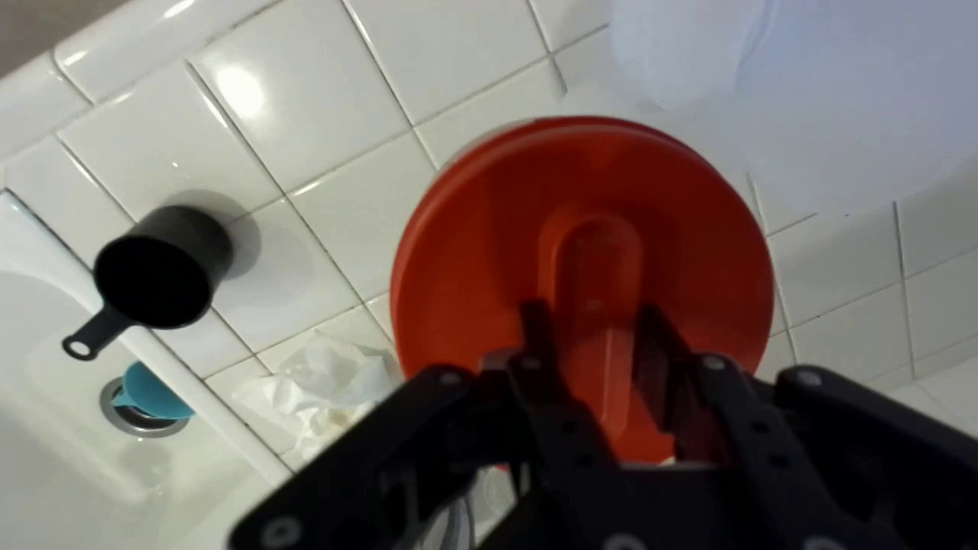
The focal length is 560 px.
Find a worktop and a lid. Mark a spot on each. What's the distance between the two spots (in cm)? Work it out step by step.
Worktop: pixel (344, 194), depth ≈ 43.3 cm
Lid: pixel (489, 252), depth ≈ 16.4 cm
Gap across the image ≈ 12.7 cm
Depth gap = 43.3 - 16.4 = 26.9 cm
Distance = √(gap across the image² + depth gap²) = √(12.7² + 26.9²) = 29.7 cm
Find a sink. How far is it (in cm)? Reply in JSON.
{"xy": [46, 474], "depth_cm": 74.6}
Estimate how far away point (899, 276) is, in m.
0.525
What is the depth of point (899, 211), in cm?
48.9
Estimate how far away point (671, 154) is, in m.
0.157
